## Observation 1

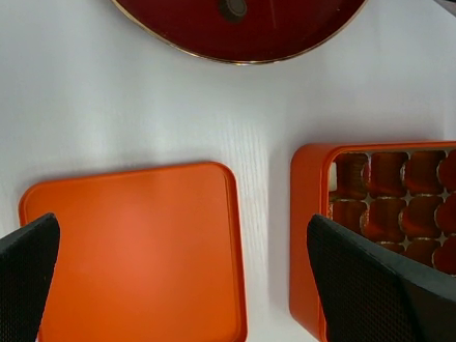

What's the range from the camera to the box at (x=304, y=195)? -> Close to 37.8 centimeters.
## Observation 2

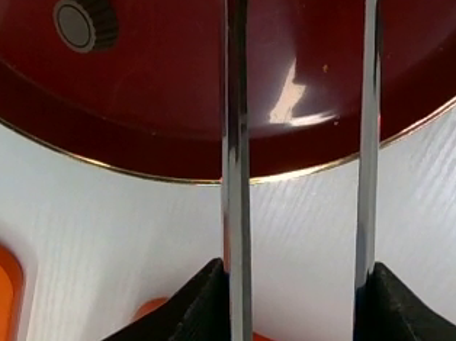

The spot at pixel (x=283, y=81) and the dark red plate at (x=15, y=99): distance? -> I'd say 11.3 centimeters.
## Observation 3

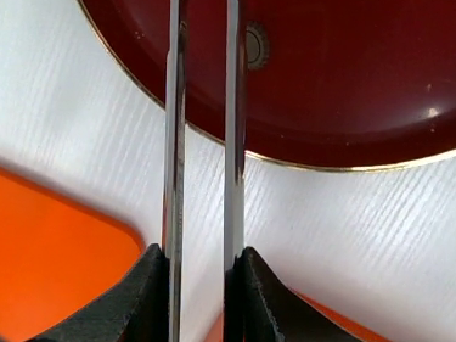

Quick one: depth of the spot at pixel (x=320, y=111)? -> 26.6 centimeters or so.
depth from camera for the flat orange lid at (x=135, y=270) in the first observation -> Roughly 35.2 centimeters from the viewpoint.
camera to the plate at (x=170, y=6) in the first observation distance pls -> Approximately 33.8 centimeters.
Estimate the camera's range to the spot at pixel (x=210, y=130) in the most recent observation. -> Roughly 25.7 centimeters from the viewpoint.
